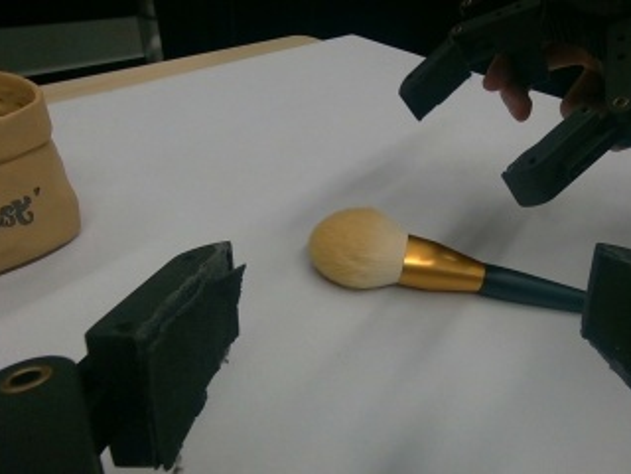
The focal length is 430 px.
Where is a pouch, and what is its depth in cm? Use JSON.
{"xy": [4, 178], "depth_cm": 19.2}
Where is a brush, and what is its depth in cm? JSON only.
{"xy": [389, 261], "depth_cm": 22.7}
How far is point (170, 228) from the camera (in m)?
0.257
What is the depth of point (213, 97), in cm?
41.4
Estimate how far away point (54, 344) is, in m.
0.186
